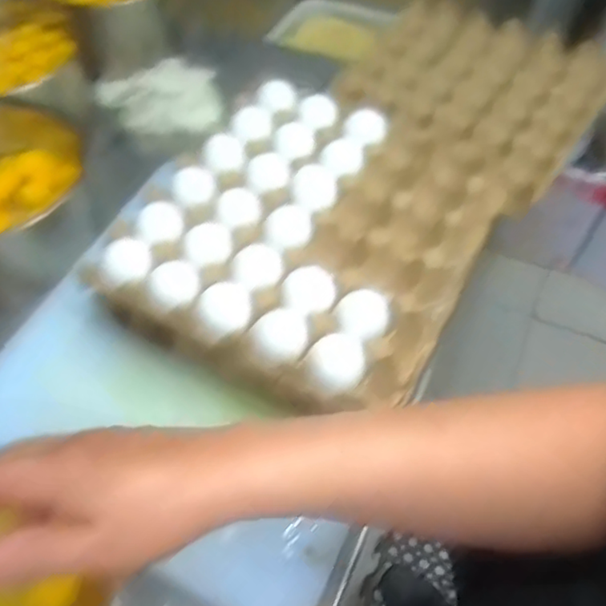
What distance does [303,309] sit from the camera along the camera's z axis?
47.6 cm

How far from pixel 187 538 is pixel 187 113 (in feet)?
2.066

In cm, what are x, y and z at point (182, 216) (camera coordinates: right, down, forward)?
(-10.6, -7.5, 53.8)

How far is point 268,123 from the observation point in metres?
0.605

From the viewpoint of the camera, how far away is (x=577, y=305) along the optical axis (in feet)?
5.318

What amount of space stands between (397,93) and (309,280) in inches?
14.12

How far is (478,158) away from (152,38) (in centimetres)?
47.5

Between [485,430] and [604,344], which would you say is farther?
[604,344]

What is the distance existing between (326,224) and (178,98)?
1.190 ft

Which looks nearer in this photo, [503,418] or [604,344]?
[503,418]

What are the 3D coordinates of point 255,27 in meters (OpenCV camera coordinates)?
(-0.106, -0.612, 1.366)

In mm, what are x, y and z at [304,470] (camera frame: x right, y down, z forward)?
(1, 84, 306)

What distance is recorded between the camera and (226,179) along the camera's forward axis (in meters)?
0.562

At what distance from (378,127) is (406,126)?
4.42 inches

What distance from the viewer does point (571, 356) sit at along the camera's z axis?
5.142 ft

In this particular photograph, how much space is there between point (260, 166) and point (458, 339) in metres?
1.124

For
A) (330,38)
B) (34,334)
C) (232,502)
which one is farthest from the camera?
(330,38)

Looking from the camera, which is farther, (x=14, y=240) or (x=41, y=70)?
(x=41, y=70)

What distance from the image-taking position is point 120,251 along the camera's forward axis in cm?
50.7

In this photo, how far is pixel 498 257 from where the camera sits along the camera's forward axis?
168.2 centimetres

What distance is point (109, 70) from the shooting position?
0.810 m

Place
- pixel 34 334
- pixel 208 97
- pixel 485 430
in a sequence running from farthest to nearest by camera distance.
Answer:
pixel 208 97 → pixel 34 334 → pixel 485 430

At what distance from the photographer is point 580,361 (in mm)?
1564
